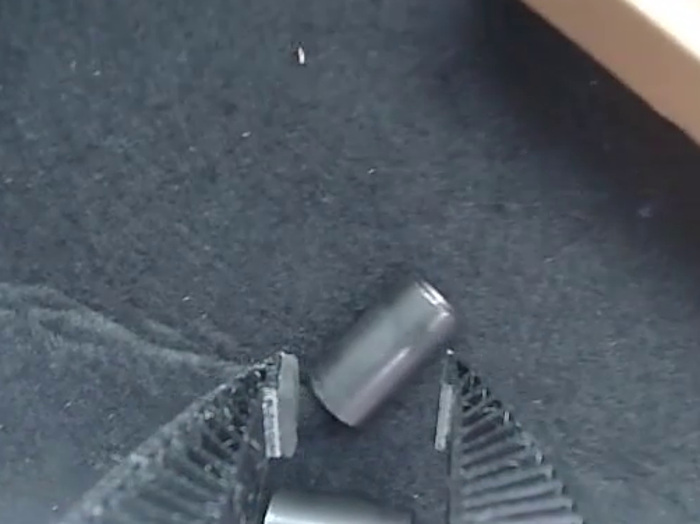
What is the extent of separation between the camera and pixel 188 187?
159 mm

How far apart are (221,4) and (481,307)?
9.6 cm

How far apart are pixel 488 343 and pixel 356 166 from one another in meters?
0.054

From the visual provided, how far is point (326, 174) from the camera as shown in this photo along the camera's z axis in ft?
0.506

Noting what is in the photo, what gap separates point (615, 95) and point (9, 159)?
0.150 meters

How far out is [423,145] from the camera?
0.151m

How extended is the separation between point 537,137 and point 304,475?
0.103m

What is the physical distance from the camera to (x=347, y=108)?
15.2cm

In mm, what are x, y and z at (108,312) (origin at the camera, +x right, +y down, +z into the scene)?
(-64, 13, 165)

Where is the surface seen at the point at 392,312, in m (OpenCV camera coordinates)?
(0.010, 0.012, 0.149)

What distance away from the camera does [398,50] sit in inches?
5.87

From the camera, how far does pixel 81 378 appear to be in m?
0.168

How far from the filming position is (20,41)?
0.526 feet

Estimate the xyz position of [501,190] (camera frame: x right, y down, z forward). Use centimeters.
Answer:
(3.6, -1.7, 14.9)

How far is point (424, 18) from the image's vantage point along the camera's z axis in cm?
14.8

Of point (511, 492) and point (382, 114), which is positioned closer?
point (511, 492)

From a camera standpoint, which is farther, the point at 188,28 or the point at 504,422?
the point at 188,28

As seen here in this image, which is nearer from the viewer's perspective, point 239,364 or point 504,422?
point 504,422

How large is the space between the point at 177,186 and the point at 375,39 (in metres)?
0.060

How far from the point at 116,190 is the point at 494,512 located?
0.122 metres

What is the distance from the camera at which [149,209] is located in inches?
6.32
